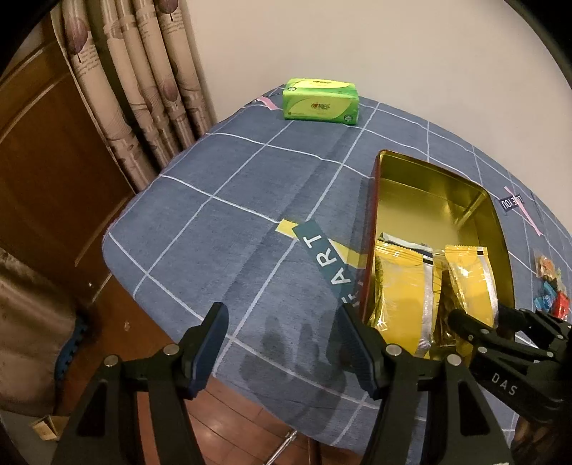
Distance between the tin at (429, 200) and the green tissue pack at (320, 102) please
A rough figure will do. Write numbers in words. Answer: two hundred thirty-nine millimetres
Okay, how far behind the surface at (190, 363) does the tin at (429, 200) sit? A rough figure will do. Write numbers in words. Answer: one hundred seventy-nine millimetres
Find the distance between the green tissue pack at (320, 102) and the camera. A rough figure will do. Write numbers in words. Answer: three hundred fifteen millimetres
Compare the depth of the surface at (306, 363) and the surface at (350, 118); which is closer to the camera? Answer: the surface at (306, 363)
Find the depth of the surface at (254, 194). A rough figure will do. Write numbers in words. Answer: two hundred sixty-two millimetres
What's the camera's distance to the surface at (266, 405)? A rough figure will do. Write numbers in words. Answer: one hundred forty-nine millimetres
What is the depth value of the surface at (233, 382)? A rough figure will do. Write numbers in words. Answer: one hundred fifty-nine millimetres
